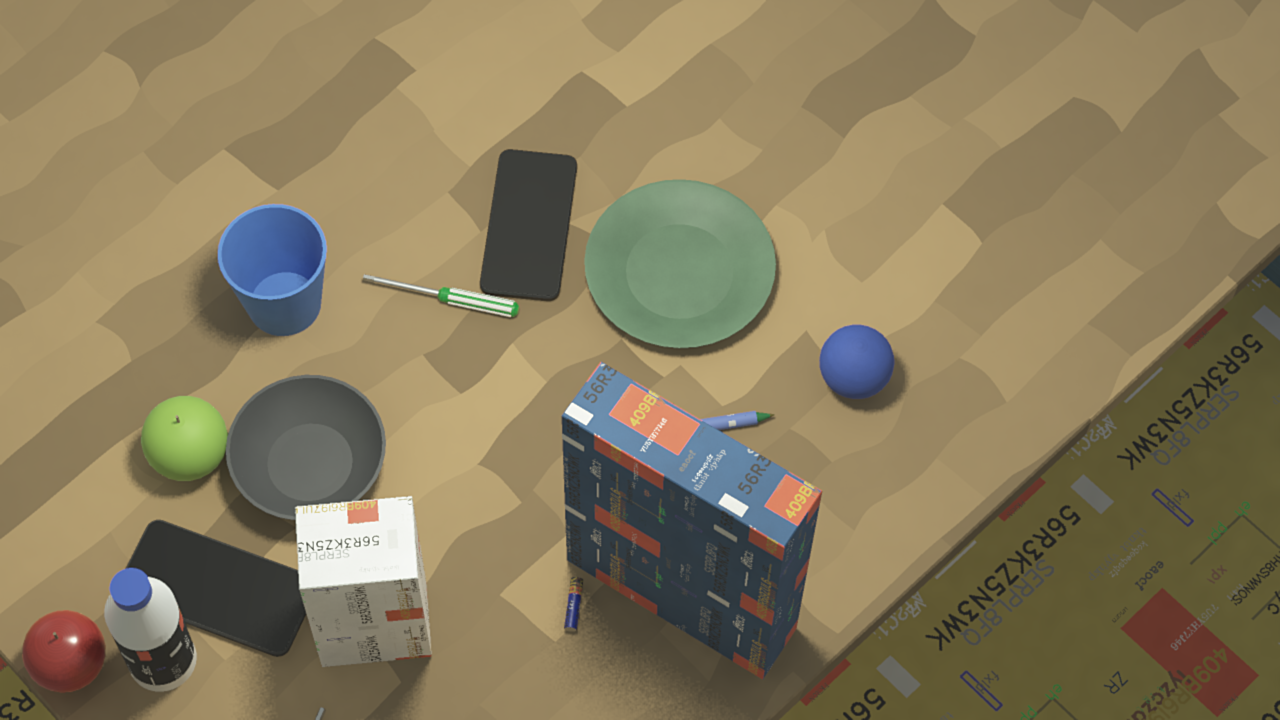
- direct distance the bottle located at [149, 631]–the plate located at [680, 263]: 0.57 m
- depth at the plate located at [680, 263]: 2.26 m
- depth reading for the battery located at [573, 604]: 2.11 m
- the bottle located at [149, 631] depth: 1.98 m
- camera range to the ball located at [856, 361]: 2.15 m
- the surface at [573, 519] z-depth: 2.05 m
